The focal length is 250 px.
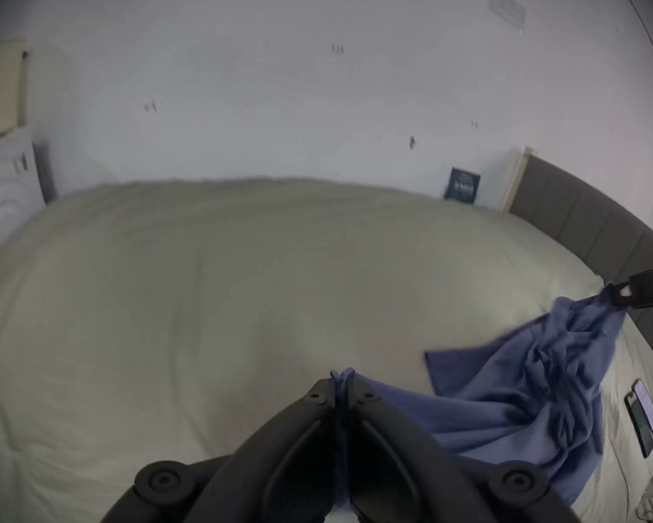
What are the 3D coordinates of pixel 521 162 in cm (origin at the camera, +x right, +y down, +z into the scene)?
(91.6, -49.1, 86.8)

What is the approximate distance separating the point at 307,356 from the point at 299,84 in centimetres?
81.1

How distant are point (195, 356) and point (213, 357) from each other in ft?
0.070

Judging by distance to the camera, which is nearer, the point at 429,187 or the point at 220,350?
the point at 220,350

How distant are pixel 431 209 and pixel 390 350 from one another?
0.578 metres

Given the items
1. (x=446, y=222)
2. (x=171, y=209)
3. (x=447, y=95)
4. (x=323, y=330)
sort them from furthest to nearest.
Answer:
(x=447, y=95)
(x=446, y=222)
(x=171, y=209)
(x=323, y=330)

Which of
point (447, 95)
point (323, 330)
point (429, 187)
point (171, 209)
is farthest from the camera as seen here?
point (429, 187)

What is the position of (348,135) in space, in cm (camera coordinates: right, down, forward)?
(7.4, -45.0, 80.2)

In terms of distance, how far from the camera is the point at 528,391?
0.667 feet

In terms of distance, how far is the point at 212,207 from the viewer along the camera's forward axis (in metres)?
0.525

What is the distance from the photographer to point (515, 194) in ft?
2.968

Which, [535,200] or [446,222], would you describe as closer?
[446,222]

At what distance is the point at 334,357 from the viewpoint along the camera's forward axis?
0.860 feet

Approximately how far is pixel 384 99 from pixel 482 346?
0.828 meters

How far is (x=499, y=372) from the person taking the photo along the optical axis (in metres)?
0.234

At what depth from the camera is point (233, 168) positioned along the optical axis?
803 mm

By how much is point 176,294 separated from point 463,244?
0.606 meters

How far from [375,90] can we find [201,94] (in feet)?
1.945

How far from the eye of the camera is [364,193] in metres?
0.735

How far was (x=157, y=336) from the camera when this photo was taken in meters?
0.243

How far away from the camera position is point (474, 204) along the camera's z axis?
102.8 centimetres

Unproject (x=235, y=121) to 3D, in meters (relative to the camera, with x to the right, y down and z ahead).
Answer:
(-0.310, -0.473, 0.716)

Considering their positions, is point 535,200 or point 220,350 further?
point 535,200
